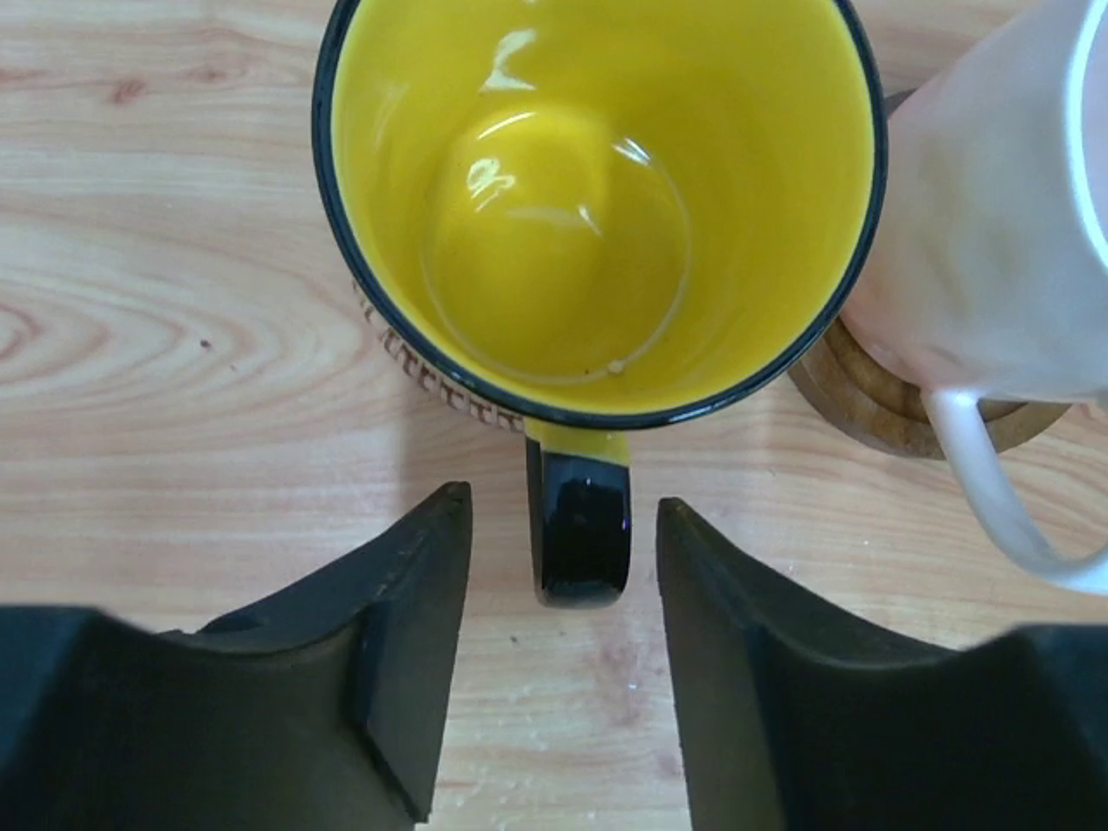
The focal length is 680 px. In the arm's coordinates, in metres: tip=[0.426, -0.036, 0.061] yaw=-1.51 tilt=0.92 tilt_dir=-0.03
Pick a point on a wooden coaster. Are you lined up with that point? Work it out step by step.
Wooden coaster: pixel (852, 390)
Spot straight below the gripper: (561, 505)
Offset right in the picture ≈ 0.087 m
Offset up in the picture ≈ 0.032 m
Picture right, in the arm's axes = (cos(yaw), sin(yaw)) = (cos(-1.51), sin(-1.51)) = (0.061, -0.998)
Picture up, in the arm's axes = (-sin(yaw), cos(yaw)) = (0.998, 0.061)
Move = offset right * picture right + offset up * picture up = 0.087 * (0.061, -0.998) + 0.032 * (0.998, 0.061) = (0.037, -0.085) m
New position = tip + move = (0.426, -0.036) + (0.037, -0.085) = (0.463, -0.121) m
Distance to move = sqrt(0.037^2 + (-0.085)^2) = 0.093 m
Lined up (within 0.02 m)? 0.093 >= 0.02, so no
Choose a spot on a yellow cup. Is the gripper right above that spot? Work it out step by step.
Yellow cup: pixel (606, 206)
Spot straight below the gripper: (561, 505)
Offset right in the picture ≈ 0.014 m
Offset up in the picture ≈ 0.077 m
Picture right, in the arm's axes = (cos(yaw), sin(yaw)) = (cos(-1.51), sin(-1.51)) = (0.061, -0.998)
Picture up, in the arm's axes = (-sin(yaw), cos(yaw)) = (0.998, 0.061)
Move = offset right * picture right + offset up * picture up = 0.014 * (0.061, -0.998) + 0.077 * (0.998, 0.061) = (0.078, -0.009) m
New position = tip + move = (0.426, -0.036) + (0.078, -0.009) = (0.504, -0.045) m
Distance to move = sqrt(0.078^2 + (-0.009)^2) = 0.079 m
Lined up (within 0.02 m)? 0.079 >= 0.02, so no
